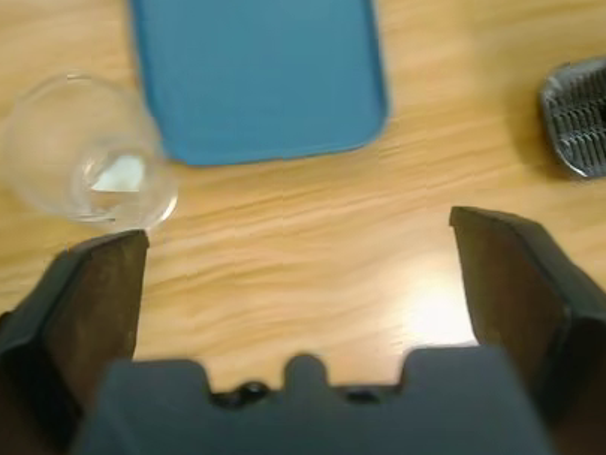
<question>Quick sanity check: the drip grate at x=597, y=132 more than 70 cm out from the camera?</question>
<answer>No</answer>
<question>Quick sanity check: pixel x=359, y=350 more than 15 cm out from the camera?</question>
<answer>Yes</answer>
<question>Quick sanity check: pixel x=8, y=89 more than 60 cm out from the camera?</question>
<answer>No</answer>
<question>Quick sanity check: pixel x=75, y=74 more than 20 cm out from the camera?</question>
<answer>Yes</answer>
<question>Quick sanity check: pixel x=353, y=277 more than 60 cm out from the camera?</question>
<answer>No</answer>
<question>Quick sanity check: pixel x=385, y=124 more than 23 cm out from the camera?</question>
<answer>Yes</answer>
